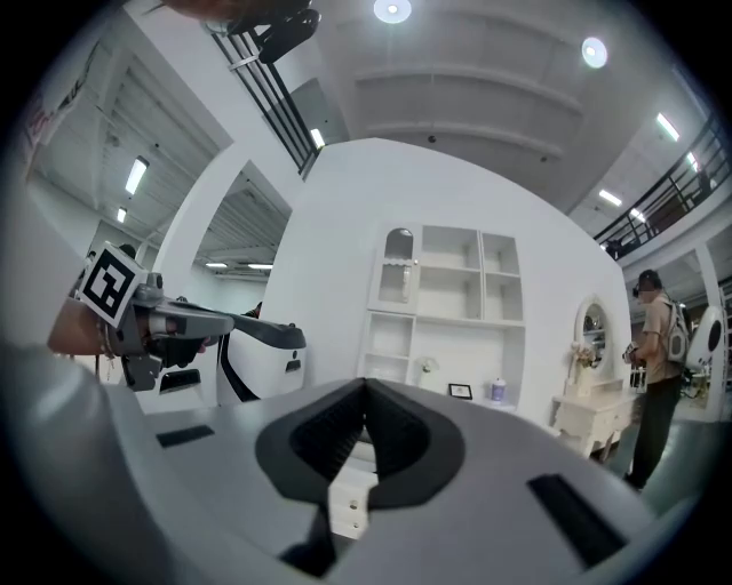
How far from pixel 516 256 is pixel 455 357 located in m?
0.81

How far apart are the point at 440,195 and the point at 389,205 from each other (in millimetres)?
513

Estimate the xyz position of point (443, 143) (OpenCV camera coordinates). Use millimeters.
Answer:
(1952, -3948, 3441)

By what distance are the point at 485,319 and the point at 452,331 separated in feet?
0.93

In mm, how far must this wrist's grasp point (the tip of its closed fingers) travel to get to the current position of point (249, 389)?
920

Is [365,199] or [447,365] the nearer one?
[447,365]

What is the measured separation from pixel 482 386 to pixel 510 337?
387mm

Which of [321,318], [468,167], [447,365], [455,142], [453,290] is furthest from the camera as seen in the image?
[455,142]

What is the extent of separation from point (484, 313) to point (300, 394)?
107.9 cm

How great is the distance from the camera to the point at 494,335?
3.432 feet

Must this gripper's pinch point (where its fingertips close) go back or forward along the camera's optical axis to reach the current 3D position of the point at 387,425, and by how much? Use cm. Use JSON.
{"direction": "back", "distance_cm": 2.6}

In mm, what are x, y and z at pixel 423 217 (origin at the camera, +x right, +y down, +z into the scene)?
(490, -677, 1418)

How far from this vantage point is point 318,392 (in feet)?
0.28

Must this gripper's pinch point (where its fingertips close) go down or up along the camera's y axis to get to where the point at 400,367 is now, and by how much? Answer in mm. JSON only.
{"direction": "down", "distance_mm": 454}

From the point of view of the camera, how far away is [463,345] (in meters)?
1.08

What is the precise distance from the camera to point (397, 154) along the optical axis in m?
1.78

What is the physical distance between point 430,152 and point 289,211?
6.186ft

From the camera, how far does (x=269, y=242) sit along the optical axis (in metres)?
3.18

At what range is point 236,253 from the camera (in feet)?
12.32

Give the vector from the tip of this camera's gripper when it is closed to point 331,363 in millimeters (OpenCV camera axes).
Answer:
(-275, 477, 1117)

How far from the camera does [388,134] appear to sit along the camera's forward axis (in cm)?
371.3

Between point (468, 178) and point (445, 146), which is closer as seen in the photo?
point (468, 178)

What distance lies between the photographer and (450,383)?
1.02 m

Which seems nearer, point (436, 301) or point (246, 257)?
point (436, 301)

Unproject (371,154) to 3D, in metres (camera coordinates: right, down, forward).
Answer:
(0.032, -1.799, 1.868)

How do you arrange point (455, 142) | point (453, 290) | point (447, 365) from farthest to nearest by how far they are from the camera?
point (455, 142) → point (453, 290) → point (447, 365)

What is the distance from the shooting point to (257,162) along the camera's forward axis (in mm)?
1233
